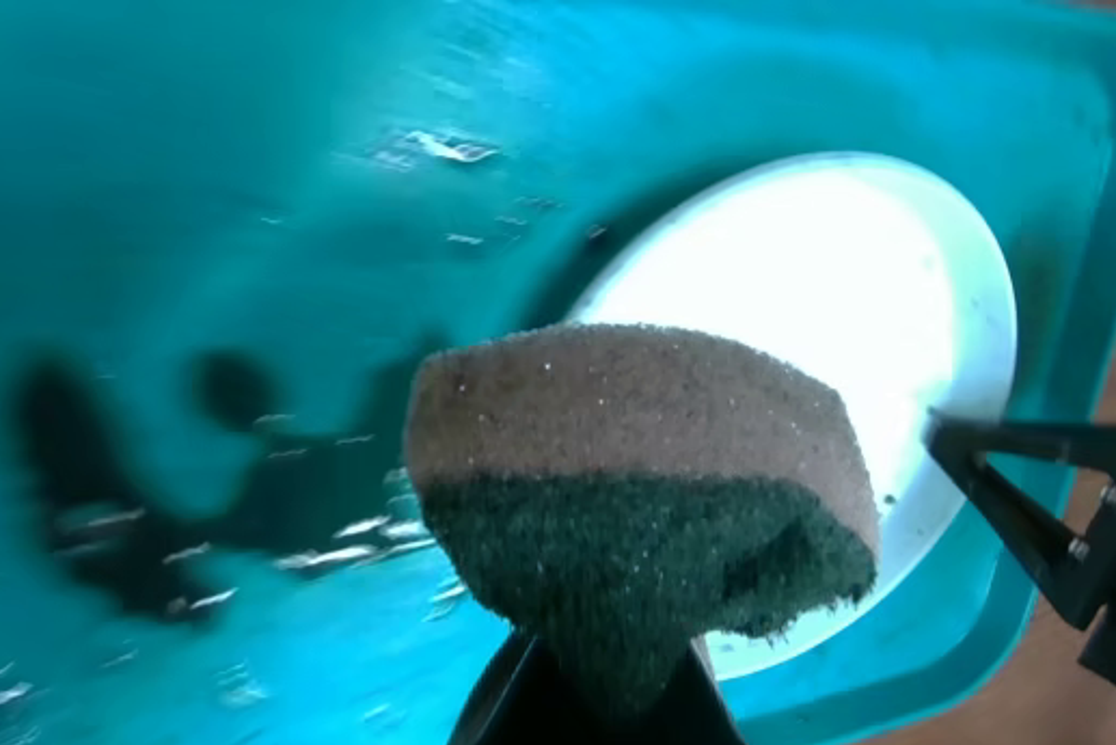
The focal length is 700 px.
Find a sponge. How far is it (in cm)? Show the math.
Pixel: (642, 482)
Endpoints: (563, 327), (720, 629)
Size in pixels = sqrt((720 - 563)**2 + (629 - 327)**2) = 340 px
Physical size ~ 3.6 cm
Depth = focal length * physical size / size in pixels = 700 * 3.6 / 340 = 7.4 cm
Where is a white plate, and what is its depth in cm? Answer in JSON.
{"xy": [829, 260], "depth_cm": 22.3}
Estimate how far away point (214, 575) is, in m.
0.189
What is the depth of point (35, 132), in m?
0.143
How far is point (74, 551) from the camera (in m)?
0.173
